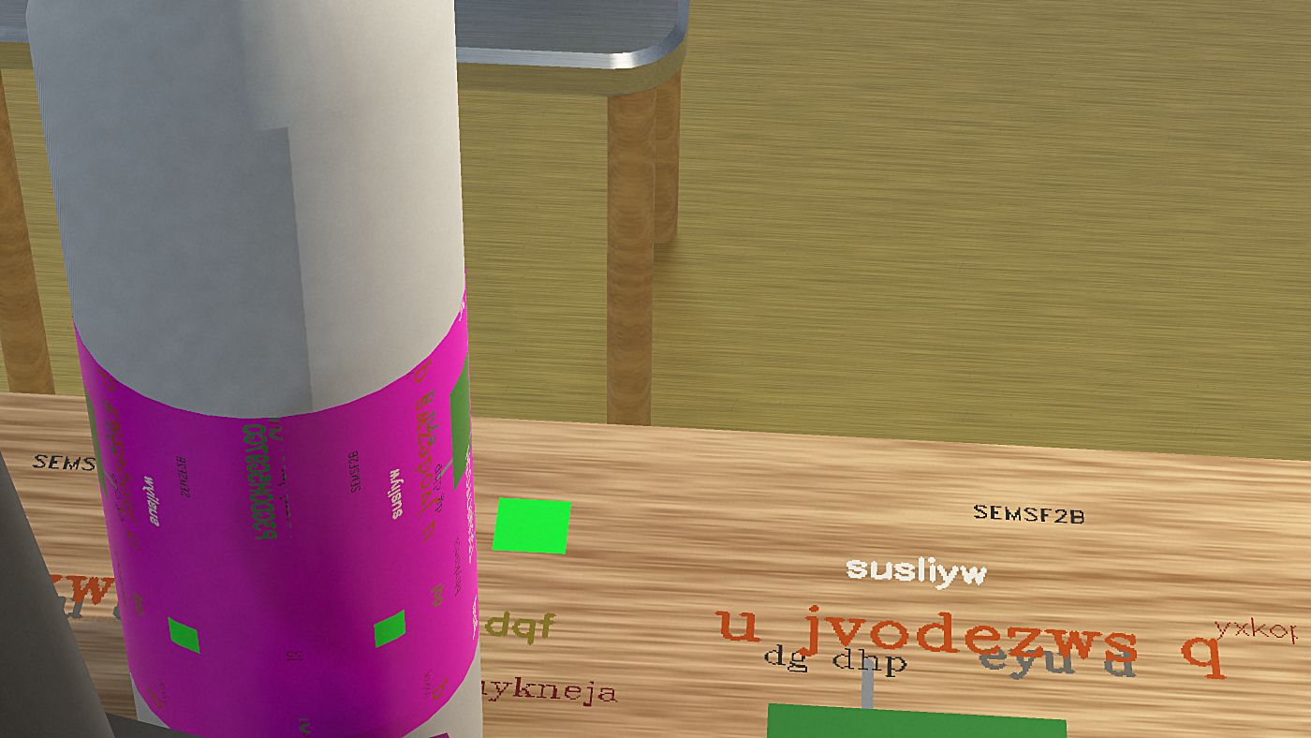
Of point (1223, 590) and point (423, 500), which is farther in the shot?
point (1223, 590)

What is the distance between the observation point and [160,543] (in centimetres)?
67.2

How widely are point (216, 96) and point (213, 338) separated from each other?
0.061 meters

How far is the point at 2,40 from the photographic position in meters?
1.678

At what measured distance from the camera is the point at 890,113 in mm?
2379

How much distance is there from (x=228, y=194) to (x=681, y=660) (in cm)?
24.7

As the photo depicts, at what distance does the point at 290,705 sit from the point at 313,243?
0.140m

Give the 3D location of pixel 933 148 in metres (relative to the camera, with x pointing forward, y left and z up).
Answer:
(2.347, -0.219, 0.174)

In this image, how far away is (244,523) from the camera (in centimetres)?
65.7

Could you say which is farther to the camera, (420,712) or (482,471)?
(482,471)

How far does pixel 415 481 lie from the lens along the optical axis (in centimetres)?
66.9

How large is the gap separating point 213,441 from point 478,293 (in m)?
1.574

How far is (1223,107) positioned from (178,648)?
5.938ft

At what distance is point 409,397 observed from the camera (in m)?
0.651

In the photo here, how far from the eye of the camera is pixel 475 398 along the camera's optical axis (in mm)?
2129

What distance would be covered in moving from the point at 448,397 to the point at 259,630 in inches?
2.78

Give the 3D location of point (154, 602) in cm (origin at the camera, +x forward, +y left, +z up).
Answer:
(69.0, 11.6, -5.4)

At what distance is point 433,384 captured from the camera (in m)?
0.657

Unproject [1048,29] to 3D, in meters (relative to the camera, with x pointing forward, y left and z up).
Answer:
(2.465, -0.326, 0.282)

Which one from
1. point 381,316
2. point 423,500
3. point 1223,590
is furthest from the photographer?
point 1223,590

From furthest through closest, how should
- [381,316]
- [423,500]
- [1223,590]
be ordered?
1. [1223,590]
2. [423,500]
3. [381,316]

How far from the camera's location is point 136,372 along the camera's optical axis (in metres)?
0.636

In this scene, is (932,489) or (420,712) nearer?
(420,712)
